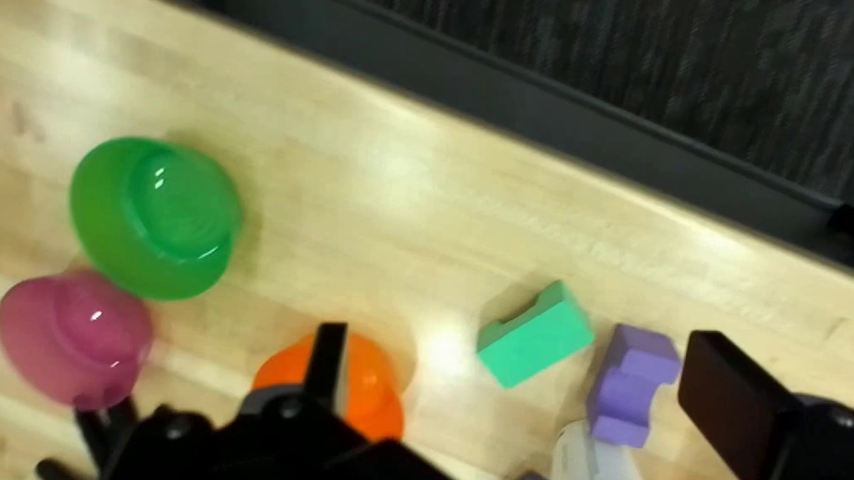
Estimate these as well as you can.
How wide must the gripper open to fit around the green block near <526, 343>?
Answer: My estimate is 1.6 inches.
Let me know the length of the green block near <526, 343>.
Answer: It comes to about 3.0 inches.
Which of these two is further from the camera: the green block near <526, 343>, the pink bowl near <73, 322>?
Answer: The pink bowl is more distant.
